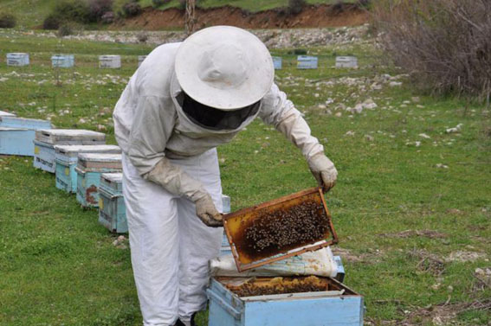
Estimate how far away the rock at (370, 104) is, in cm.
1322.7
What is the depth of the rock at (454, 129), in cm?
1047.7
